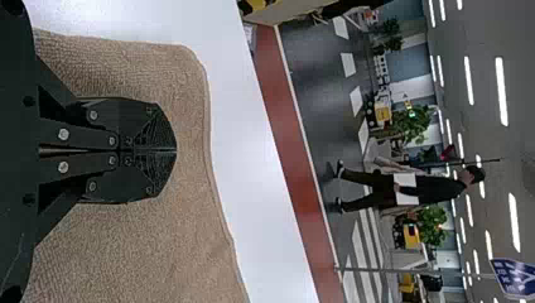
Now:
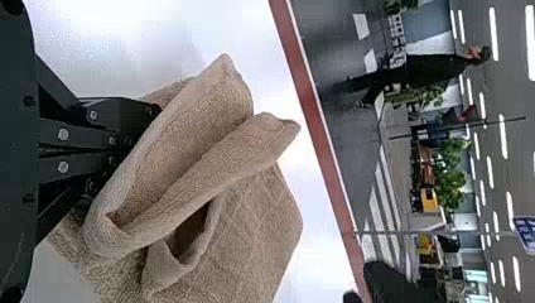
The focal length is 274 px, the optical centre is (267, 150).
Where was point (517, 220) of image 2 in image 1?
[496, 262]
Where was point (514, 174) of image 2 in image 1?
[491, 214]
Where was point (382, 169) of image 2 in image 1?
hidden
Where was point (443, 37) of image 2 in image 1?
[424, 79]
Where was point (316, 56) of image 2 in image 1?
[304, 91]
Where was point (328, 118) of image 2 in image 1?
[313, 151]
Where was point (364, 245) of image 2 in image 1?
[345, 284]
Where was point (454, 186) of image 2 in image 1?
[436, 222]
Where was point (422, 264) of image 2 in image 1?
[404, 302]
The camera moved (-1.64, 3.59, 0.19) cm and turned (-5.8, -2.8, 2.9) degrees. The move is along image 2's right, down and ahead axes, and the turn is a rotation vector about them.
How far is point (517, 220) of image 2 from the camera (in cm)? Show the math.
Match in image 1: (496, 262)
Lens distortion: small
Corrected for the turn = (496, 262) rotated by (5.8, 2.8, -2.9) degrees = (516, 223)
Disparity in y = 223 - 220 = 3 px, too small to triangulate
Estimated depth ~ 263.9 cm
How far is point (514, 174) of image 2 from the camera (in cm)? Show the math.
Match in image 1: (491, 214)
Lens distortion: small
Corrected for the turn = (491, 214) rotated by (5.8, 2.8, -2.9) degrees = (513, 175)
Disparity in x = 513 - 514 = -1 px, too small to triangulate
Estimated depth ~ 695.7 cm
